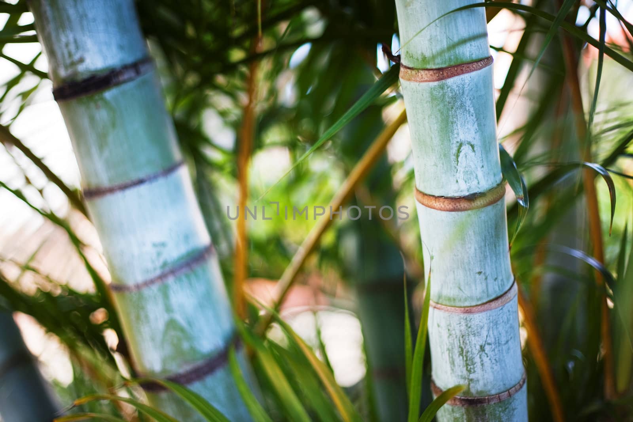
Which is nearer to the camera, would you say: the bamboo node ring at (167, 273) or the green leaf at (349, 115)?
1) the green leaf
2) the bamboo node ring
1)
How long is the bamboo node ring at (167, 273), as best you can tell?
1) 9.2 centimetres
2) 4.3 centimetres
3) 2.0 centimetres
1)
